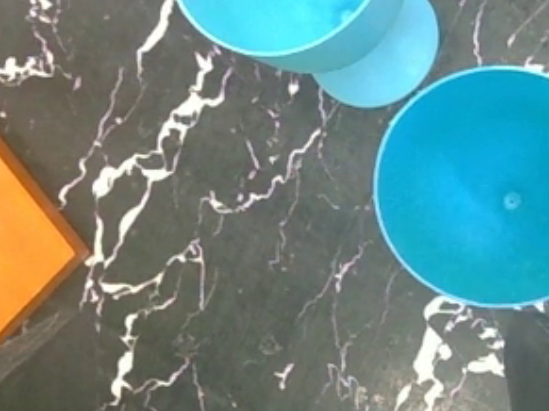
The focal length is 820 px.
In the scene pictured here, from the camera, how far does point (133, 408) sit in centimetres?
49.7

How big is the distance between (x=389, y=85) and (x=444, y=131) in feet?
0.438

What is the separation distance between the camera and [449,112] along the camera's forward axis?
0.991 feet

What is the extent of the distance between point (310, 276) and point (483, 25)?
0.546 ft

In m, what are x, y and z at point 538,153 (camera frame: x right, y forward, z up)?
(0.112, 0.342, 0.022)

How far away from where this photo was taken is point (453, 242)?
33.1cm

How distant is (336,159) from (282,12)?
11.2 centimetres

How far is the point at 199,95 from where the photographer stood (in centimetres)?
48.5

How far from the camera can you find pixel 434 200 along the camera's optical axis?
336 mm

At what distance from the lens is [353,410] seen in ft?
1.488

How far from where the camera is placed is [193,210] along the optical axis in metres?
0.486

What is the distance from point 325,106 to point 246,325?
133 mm

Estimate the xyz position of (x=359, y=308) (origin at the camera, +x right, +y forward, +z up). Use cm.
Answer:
(4.8, 45.3, -5.7)

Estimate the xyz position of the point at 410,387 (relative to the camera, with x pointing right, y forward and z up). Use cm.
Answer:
(7.5, 44.3, -10.0)

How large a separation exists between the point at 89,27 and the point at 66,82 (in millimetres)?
36

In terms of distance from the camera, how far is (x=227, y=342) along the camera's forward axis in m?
0.478

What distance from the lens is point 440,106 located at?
0.294 meters

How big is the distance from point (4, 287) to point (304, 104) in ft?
0.699
